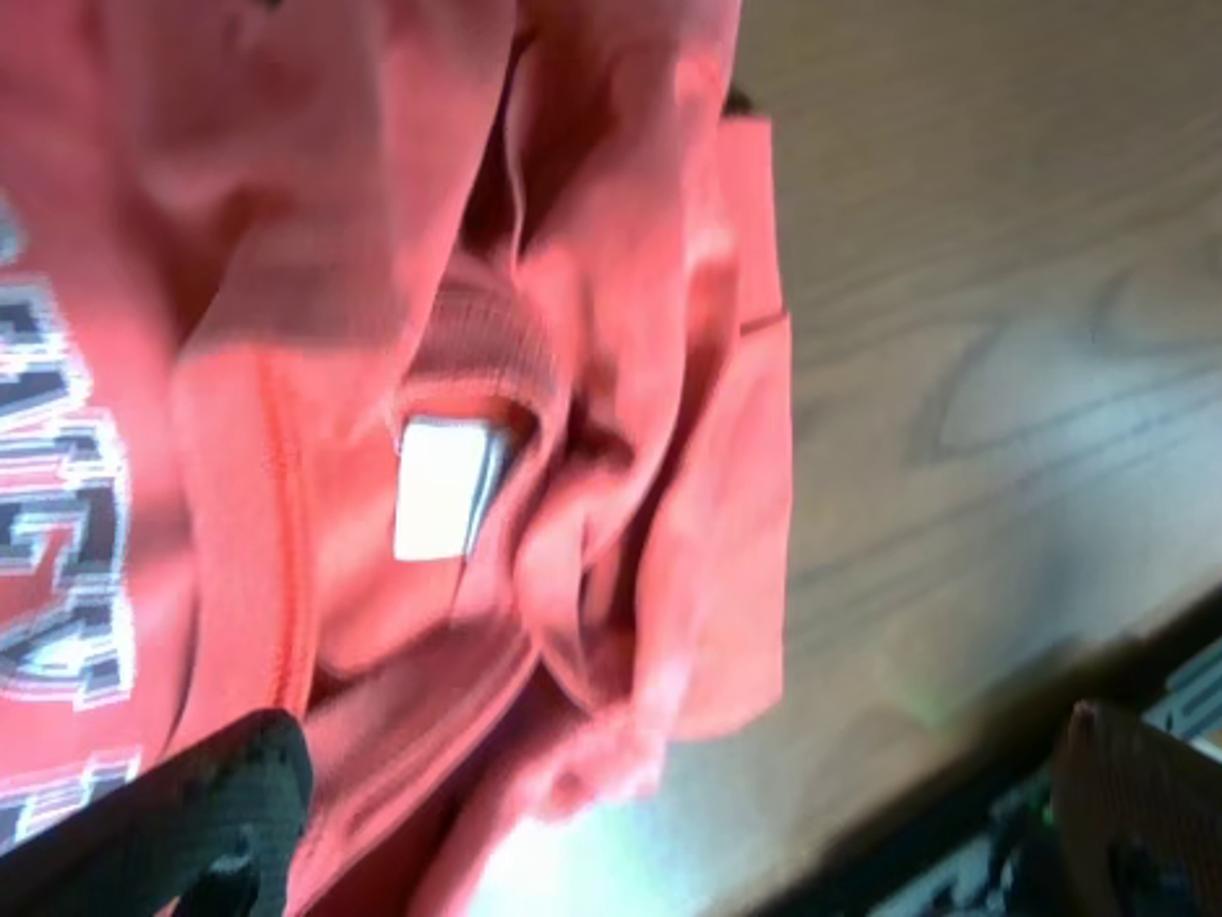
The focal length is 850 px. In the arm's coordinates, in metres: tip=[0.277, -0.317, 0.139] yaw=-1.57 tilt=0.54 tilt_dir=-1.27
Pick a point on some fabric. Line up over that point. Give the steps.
Fabric: pixel (251, 225)
Going straight down, the gripper lands at: (436, 476)
Offset right in the picture ≈ -0.029 m
Offset up in the picture ≈ 0.054 m
Picture right, in the arm's axes = (cos(yaw), sin(yaw)) = (cos(-1.57), sin(-1.57)) = (0.001, -1.000)
Picture up, in the arm's axes = (-sin(yaw), cos(yaw)) = (1.000, 0.001)
Move = offset right × picture right + offset up × picture up = -0.029 × (0.001, -1.000) + 0.054 × (1.000, 0.001) = (0.054, 0.029) m
Target = tip + move = (0.277, -0.317) + (0.054, 0.029) = (0.331, -0.288) m
Length of the move = √(0.054² + 0.029²) = 0.061 m
Lined up to begin with (within 0.02 m)? 0.061 ≥ 0.02, so no
